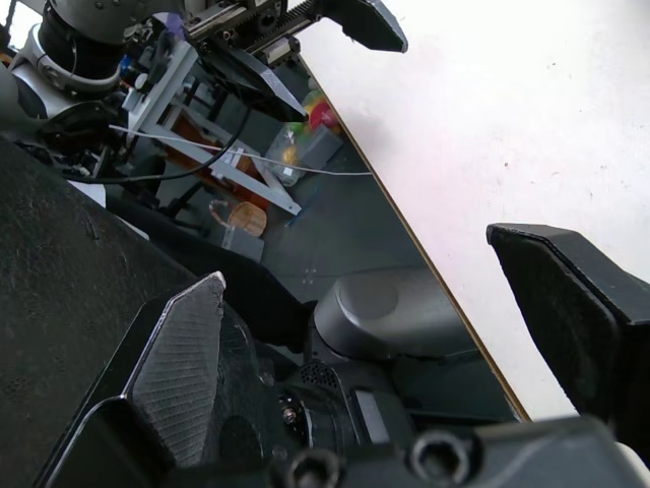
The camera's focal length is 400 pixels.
**Not the pixel distance, the real one: how far is the spot at (439,337) from the spot at (154,318)? Use a full sentence.**
Taking depth into account, the spot at (439,337) and the spot at (154,318) are 13.5in apart.

**Using depth, how far is the spot at (254,80) from the spot at (153,446)? Use a full sentence.**
The spot at (254,80) and the spot at (153,446) sit about 8.4in from each other.

**ok so the spot at (153,446) and the spot at (391,158), which one is further away from the camera in this shot
Use a full sentence.**
Of the pair the spot at (153,446) and the spot at (391,158), the one farther out is the spot at (391,158).

**Along the viewing direction, how far away is the spot at (254,80)? Tell me briefly.**
The camera depth at the spot at (254,80) is 9.2in.

**Find which of the spot at (116,65) and the spot at (154,318) lies farther from the camera. Use a full sentence.**
For the spot at (116,65) versus the spot at (154,318), the deeper object is the spot at (116,65).

